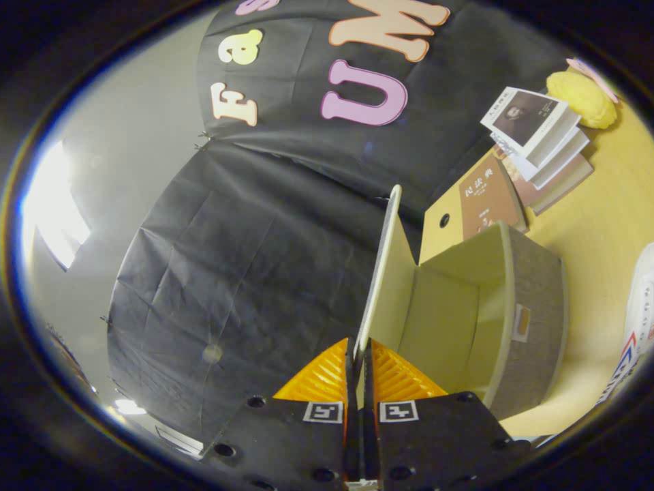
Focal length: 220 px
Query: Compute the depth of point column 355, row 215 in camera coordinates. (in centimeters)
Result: It's 98.1 centimeters away.
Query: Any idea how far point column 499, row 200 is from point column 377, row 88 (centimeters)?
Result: It's about 57.1 centimeters.
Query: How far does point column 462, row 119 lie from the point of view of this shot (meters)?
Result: Maybe 0.526 meters.
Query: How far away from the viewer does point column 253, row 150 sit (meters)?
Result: Its depth is about 1.062 meters.
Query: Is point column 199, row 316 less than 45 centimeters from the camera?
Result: No
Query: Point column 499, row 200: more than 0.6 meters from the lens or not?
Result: No
